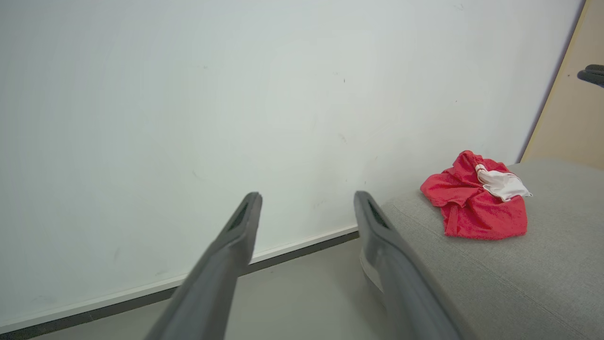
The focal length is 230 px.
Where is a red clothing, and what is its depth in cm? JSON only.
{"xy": [483, 217], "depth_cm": 43.7}
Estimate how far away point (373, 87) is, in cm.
68.4
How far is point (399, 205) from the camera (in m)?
0.57
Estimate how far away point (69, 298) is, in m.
0.53
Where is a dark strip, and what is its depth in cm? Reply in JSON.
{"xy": [57, 325], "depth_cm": 52.8}
